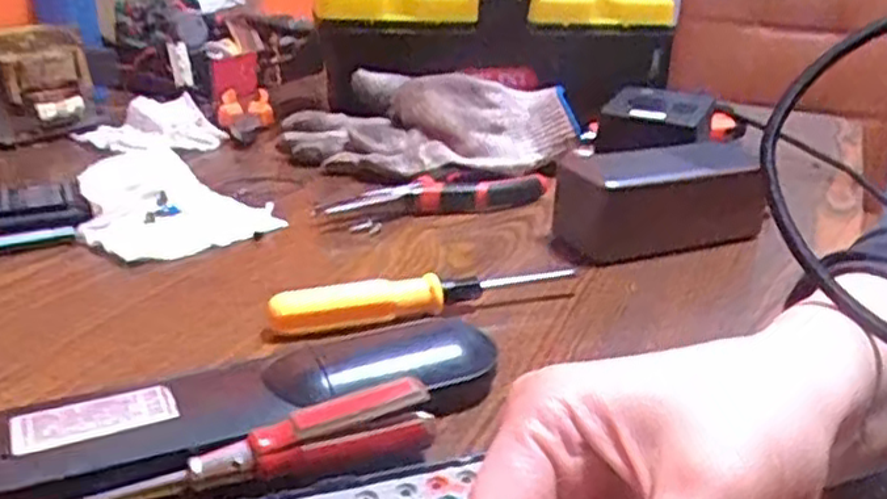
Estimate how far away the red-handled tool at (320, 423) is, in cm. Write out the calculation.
Edge pixels: (187, 478), (433, 417)
Real span parallel to the image plane ≈ 8.9 cm
Span in the image = √((433 - 187)² + (478 - 417)²) = 253 px
Focal length ≈ 820 px
Distance from the camera = focal length × real span / span in the image = 820 × 8.9 / 253 = 28.8 cm
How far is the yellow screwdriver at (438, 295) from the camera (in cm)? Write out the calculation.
Edge pixels: (267, 315), (575, 274)
Real span parallel to the image plane ≈ 15.2 cm
Span in the image = √((575 - 267)² + (315 - 274)²) = 311 px
Distance from the camera = focal length × real span / span in the image = 820 × 15.2 / 311 = 40.1 cm
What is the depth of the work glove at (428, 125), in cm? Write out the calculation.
Edge pixels: (281, 121), (580, 133)
Real span parallel to the image plane ≈ 22.6 cm
Span in the image = √((580 - 281)² + (133 - 121)²) = 299 px
Distance from the camera = focal length × real span / span in the image = 820 × 22.6 / 299 = 62.0 cm
